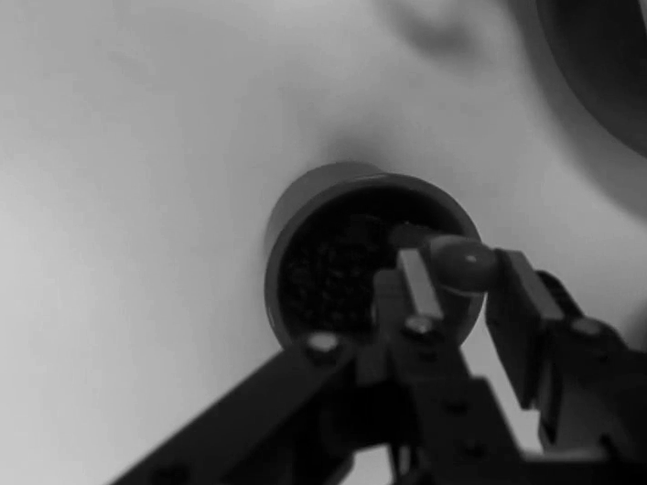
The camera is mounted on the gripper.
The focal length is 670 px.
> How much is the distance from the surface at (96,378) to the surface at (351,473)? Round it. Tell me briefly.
Estimated: 15 centimetres.
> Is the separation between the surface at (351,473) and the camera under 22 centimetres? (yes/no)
No.
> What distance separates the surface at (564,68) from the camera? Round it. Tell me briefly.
Looks like 32 centimetres.
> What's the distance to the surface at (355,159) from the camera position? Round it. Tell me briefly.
About 34 centimetres from the camera.
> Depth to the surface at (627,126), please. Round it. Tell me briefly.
31 centimetres, roughly.
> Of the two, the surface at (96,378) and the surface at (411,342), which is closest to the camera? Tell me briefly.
The surface at (411,342) is nearer.
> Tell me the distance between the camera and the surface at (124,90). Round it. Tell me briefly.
32 centimetres from the camera.
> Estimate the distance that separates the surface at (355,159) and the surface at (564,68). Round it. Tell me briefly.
Close to 11 centimetres.
